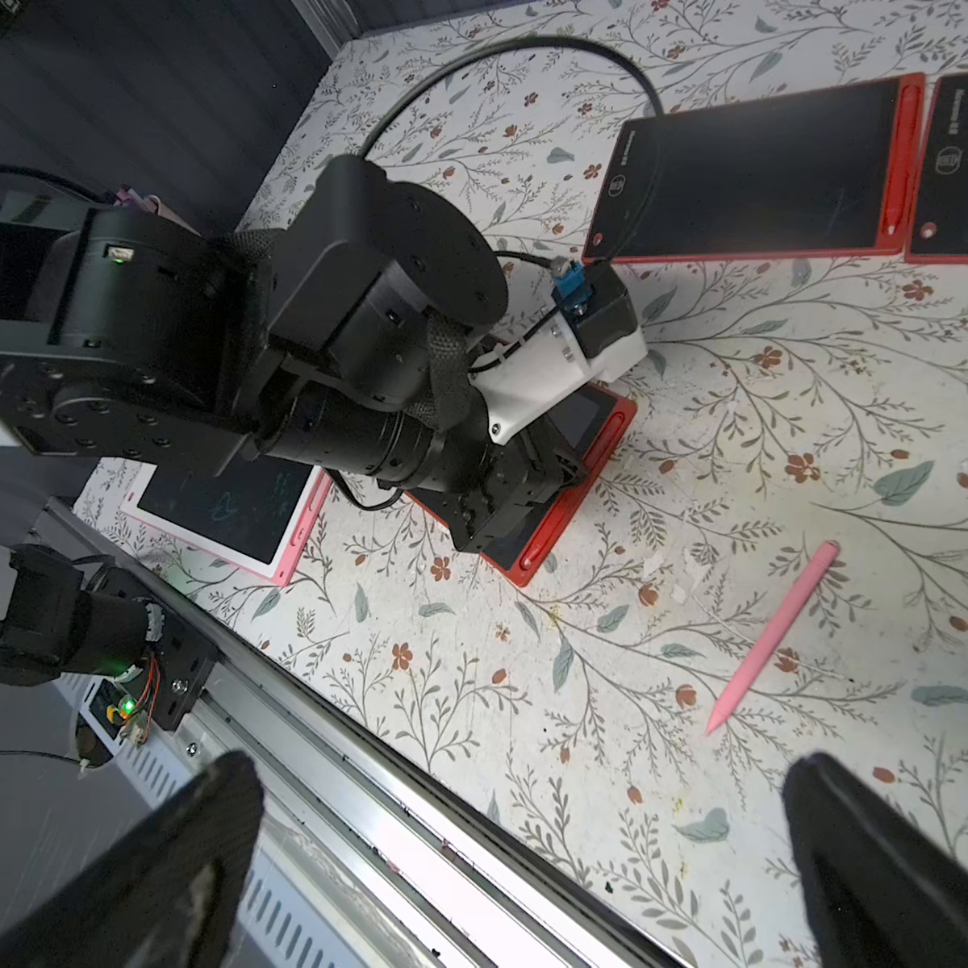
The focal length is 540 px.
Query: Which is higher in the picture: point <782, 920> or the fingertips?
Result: the fingertips
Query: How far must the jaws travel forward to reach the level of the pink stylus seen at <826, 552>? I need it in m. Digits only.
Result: 0.187
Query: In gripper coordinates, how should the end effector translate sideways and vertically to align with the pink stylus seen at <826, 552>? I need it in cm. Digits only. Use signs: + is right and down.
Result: (16.0, 8.1)
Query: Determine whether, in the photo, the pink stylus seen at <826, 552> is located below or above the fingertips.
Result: above
